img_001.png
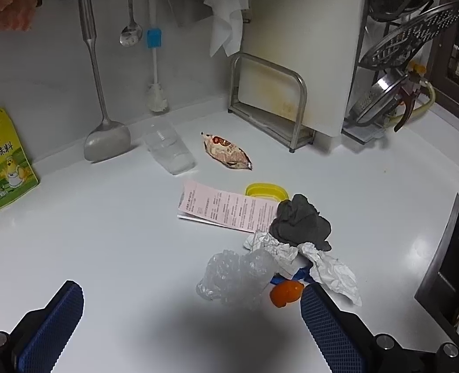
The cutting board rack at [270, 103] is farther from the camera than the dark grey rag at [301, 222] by 0.20 metres.
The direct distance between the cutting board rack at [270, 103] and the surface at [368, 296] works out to 0.43 metres.
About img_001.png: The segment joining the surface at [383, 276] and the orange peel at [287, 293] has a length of 0.18 metres.
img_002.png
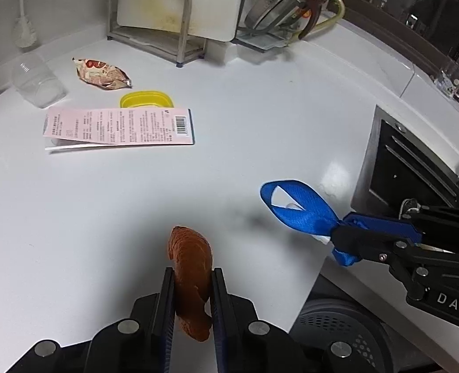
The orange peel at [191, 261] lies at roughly 0.11 metres from the camera.
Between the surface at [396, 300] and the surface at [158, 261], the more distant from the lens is the surface at [396, 300].
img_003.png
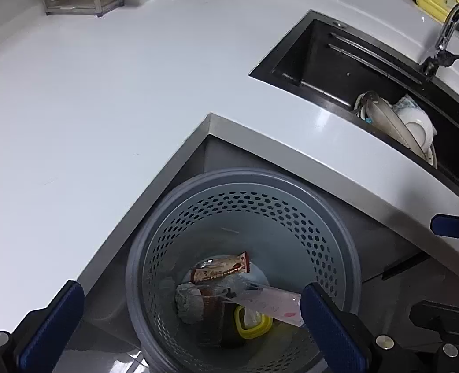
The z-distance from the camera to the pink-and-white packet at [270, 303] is 0.37 metres.
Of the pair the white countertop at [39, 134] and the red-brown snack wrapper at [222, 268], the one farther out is the red-brown snack wrapper.
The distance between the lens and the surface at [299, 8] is 0.57 metres.
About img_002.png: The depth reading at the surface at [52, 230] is 0.22 metres.
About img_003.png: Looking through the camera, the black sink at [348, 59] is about 0.58 metres away.
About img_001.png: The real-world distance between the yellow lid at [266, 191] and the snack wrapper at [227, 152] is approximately 0.12 metres.
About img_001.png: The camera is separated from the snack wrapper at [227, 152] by 0.52 metres.
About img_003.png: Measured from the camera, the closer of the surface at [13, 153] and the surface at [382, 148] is the surface at [13, 153].
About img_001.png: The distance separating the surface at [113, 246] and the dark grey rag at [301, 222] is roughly 0.27 metres.
